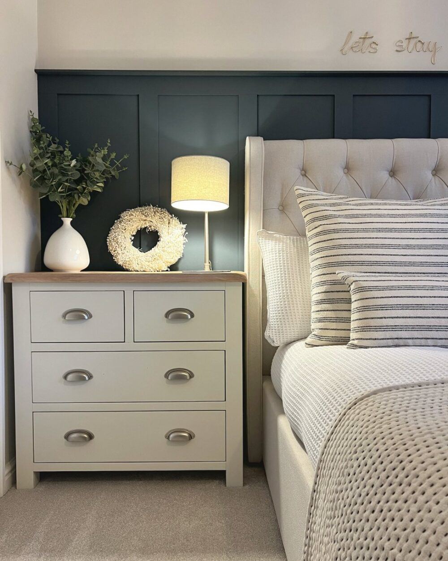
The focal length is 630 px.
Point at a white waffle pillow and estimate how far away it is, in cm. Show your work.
Position in the image: (286, 286)
Edge pixels: (282, 234), (290, 342)
Span in the image = √((290 − 282)² + (342 − 234)²) = 108 px
True span ≈ 34.7 cm
Depth = focal length × true span / span in the image = 630 × 34.7 / 108 = 202.4 cm
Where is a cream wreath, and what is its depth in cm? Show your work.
Position in the image: (149, 223)
Edge pixels: (107, 242), (185, 237)
Span in the image = √((185 − 107)² + (242 − 237)²) = 78 px
True span ≈ 29.4 cm
Depth = focal length × true span / span in the image = 630 × 29.4 / 78 = 237.5 cm
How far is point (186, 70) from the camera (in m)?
2.41
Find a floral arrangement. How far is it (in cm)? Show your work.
Position in the image: (66, 169)
Edge pixels: (6, 161), (117, 178)
Span in the image = √((117 − 6)² + (178 − 161)²) = 112 px
True span ≈ 41.0 cm
Depth = focal length × true span / span in the image = 630 × 41.0 / 112 = 230.6 cm
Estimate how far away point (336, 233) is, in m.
1.89
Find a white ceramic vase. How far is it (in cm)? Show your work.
Position in the image: (66, 249)
Edge pixels: (64, 218), (67, 272)
Span in the image = √((67 − 64)² + (272 − 218)²) = 54 px
True span ≈ 19.6 cm
Depth = focal length × true span / span in the image = 630 × 19.6 / 54 = 228.7 cm
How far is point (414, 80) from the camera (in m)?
2.43
